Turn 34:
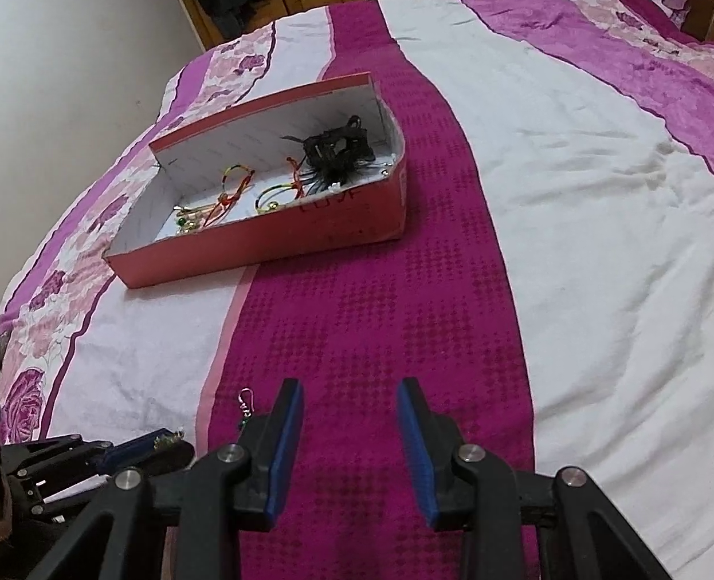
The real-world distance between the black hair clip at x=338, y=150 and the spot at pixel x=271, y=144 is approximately 0.10 m.
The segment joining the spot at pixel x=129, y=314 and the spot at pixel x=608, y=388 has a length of 0.36 m.
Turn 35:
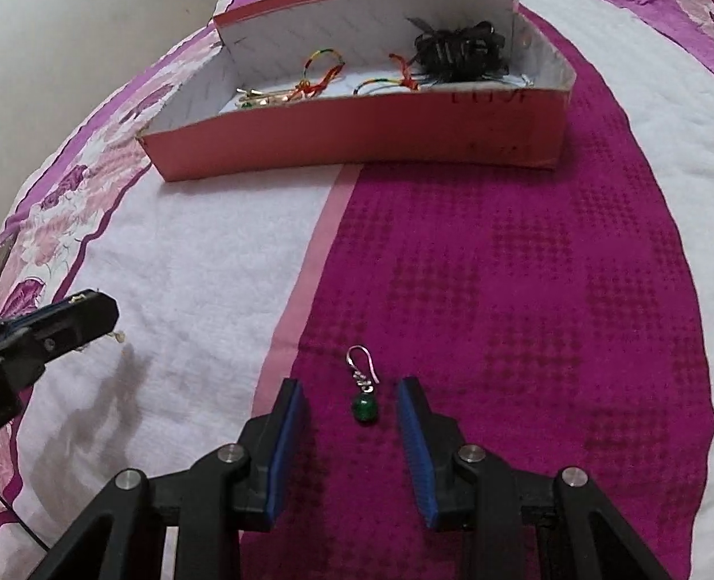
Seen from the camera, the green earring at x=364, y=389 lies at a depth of 0.12 m.
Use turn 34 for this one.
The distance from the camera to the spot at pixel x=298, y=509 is 0.14 m.
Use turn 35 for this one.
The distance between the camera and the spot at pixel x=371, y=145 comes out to 0.18 m.
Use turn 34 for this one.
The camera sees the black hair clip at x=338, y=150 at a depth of 0.30 m.
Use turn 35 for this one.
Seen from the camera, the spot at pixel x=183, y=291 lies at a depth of 0.17 m.
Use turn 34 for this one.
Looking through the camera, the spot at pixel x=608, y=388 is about 0.14 m away.
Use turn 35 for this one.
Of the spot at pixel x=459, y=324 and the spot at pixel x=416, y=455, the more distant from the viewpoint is the spot at pixel x=459, y=324.
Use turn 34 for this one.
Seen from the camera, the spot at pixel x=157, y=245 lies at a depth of 0.25 m.
